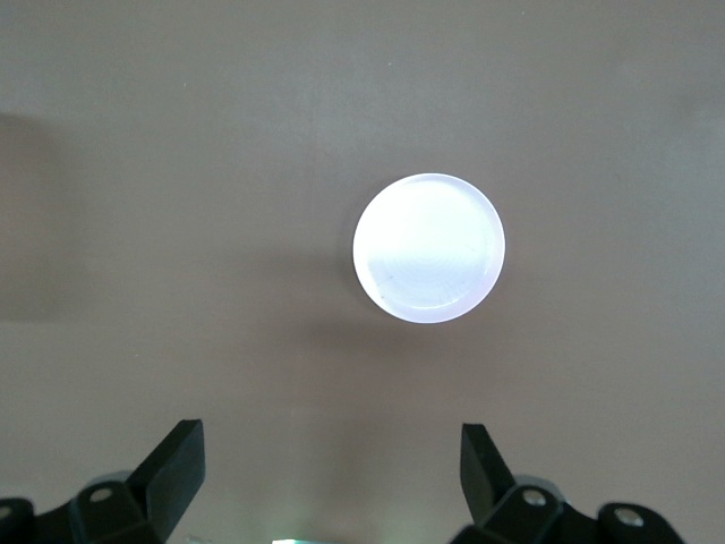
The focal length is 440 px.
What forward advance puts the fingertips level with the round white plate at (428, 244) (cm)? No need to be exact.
39 cm.
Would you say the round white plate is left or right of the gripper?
Right.
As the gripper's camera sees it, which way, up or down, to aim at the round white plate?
Up.
